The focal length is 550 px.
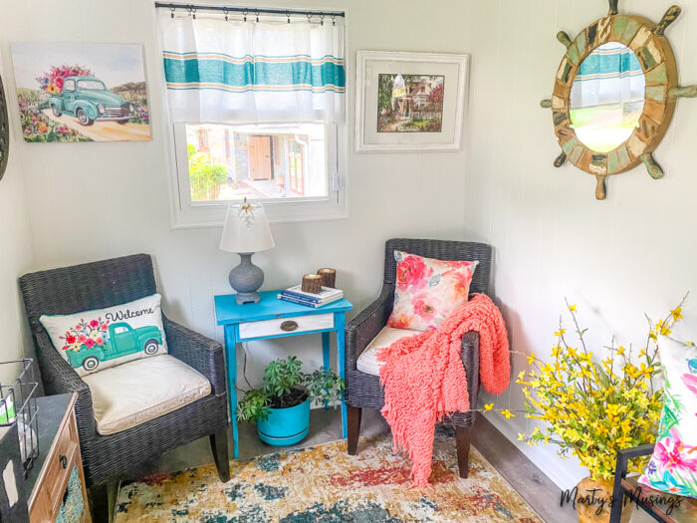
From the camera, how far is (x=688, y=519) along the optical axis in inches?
56.6

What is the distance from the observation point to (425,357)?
230cm

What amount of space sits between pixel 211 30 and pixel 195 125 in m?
0.44

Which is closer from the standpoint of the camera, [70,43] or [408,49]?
[70,43]

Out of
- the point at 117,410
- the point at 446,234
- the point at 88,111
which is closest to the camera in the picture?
the point at 117,410

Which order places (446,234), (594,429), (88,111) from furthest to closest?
(446,234), (88,111), (594,429)

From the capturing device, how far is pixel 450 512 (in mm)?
2170

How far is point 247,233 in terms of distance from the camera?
2480mm

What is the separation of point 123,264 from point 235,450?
1.01 metres

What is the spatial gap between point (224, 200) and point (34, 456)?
1.61 m

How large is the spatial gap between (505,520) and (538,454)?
44 cm

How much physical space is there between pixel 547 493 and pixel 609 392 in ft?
2.56

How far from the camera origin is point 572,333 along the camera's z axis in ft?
7.42

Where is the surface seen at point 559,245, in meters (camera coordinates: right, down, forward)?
(0.88, -0.07, 2.29)

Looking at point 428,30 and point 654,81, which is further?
point 428,30

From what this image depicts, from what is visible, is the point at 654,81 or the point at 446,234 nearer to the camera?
the point at 654,81

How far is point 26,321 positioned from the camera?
2.31 meters

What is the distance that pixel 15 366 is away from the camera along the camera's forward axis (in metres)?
2.08

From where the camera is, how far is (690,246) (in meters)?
1.70

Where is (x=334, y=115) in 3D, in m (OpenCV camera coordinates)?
(-0.07, -0.74, 2.77)

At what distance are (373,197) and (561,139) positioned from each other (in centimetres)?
104

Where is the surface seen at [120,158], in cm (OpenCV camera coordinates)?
(-105, -48, 254)

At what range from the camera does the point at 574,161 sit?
214 cm
